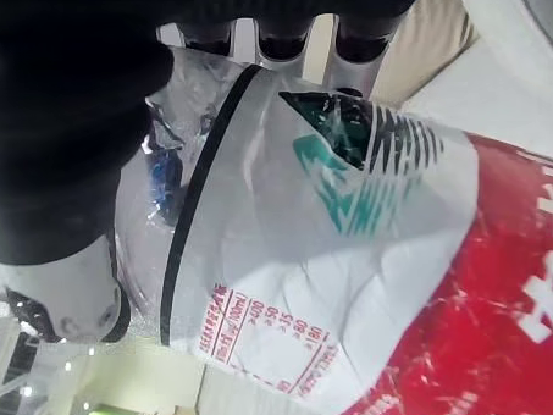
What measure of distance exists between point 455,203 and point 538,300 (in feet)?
0.074

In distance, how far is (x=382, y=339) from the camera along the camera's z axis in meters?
0.079

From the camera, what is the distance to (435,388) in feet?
0.262

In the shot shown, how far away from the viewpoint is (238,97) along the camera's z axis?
0.286ft

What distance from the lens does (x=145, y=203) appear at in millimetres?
81

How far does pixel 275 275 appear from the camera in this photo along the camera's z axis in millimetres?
78

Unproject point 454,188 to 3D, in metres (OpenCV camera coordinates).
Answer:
(0.036, -0.004, 0.083)

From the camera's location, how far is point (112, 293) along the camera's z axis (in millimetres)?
77

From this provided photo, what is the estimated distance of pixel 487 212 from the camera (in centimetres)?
8.2

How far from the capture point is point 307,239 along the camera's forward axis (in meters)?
0.078

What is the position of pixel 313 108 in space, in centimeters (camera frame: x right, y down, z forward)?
(0.8, -2.4, 8.9)

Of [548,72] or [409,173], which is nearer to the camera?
[409,173]

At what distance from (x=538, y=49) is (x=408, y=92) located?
0.443m

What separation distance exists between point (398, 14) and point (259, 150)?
0.148 feet

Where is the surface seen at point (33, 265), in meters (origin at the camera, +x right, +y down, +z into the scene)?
(-0.041, 0.010, 0.059)

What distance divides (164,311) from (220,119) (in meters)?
0.047

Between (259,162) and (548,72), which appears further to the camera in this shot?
(548,72)

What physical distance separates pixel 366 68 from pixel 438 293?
7.9 cm

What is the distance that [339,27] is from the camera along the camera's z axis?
104mm

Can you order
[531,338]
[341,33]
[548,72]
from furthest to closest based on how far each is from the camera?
[548,72]
[341,33]
[531,338]

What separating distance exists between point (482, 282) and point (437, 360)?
0.017 metres

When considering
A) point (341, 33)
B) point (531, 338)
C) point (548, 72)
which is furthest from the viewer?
point (548, 72)
